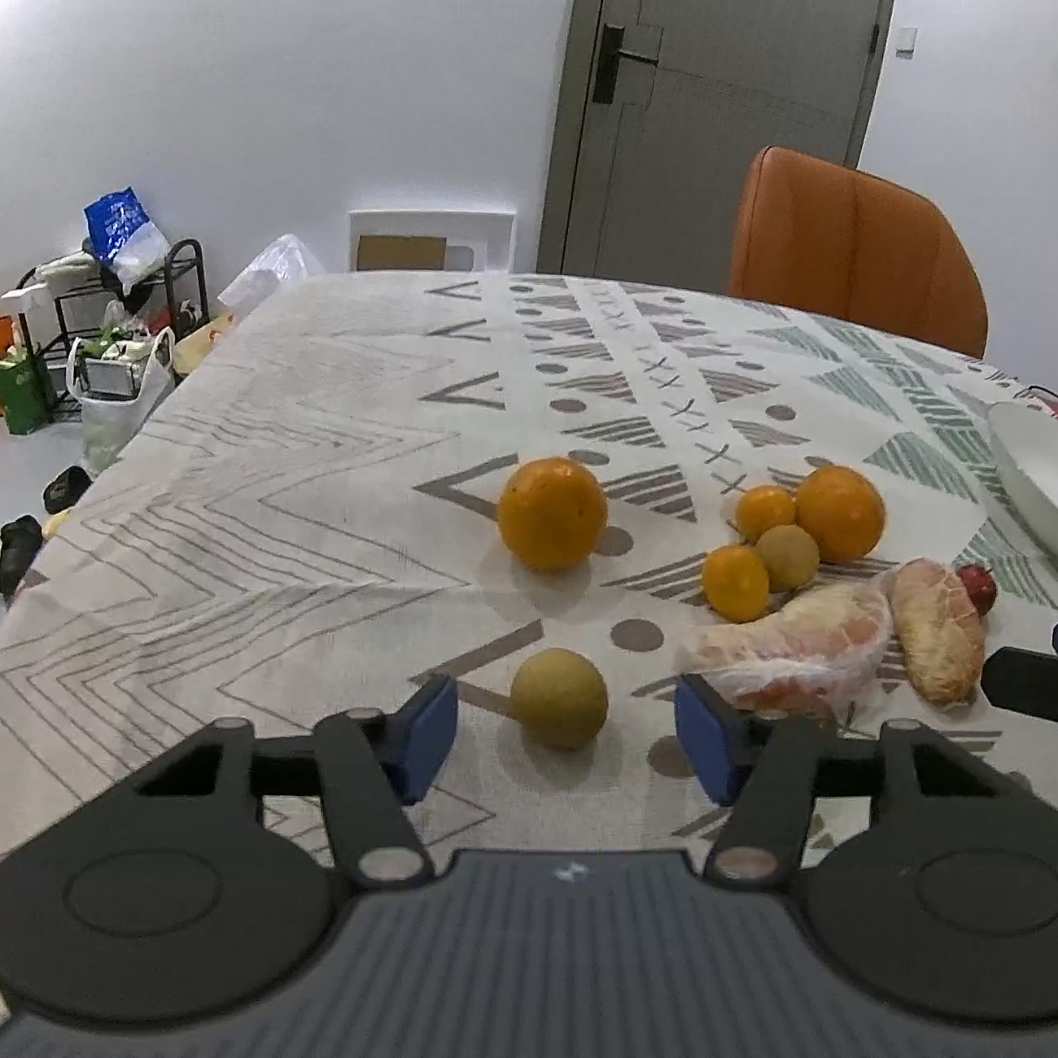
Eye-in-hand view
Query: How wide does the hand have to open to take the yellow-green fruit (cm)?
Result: 2.8 centimetres
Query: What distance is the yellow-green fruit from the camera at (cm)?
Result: 15.8 centimetres
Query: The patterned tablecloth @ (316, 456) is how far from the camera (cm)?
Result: 24.7 centimetres
